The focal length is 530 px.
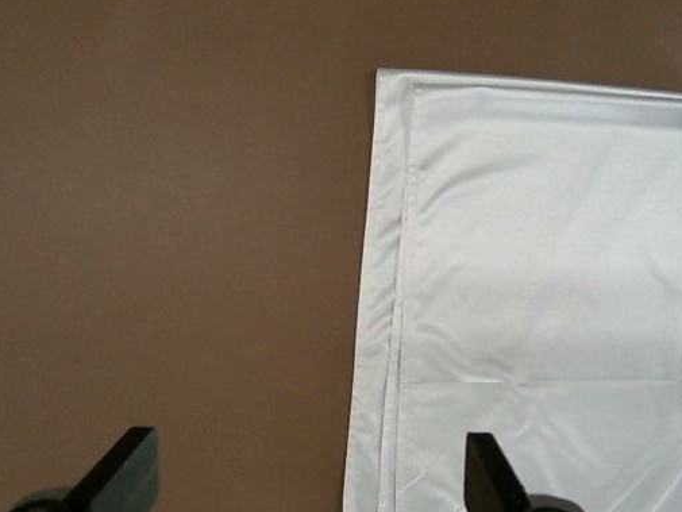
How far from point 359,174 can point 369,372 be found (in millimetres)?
235

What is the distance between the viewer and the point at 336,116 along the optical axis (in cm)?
61.2

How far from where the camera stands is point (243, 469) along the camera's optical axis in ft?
2.051

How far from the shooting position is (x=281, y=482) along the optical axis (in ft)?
2.062

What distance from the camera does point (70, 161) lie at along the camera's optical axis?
60.0cm

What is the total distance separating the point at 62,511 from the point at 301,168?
1.738ft

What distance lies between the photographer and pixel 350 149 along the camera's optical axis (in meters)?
0.615

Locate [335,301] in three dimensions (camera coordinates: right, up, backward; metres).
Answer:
(-0.006, -0.054, -0.622)

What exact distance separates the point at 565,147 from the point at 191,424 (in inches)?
21.87

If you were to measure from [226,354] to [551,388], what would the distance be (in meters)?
0.398

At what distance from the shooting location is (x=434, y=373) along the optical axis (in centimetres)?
63.0

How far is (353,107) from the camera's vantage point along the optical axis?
61.3 centimetres

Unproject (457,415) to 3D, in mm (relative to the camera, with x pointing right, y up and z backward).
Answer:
(141, -194, -634)

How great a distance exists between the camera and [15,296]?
603 mm

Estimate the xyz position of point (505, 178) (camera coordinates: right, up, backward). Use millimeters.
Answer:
(197, 92, -622)

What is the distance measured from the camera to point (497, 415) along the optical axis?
63.6 centimetres

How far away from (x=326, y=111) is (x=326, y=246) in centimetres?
15.8

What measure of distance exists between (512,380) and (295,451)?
27.8 centimetres
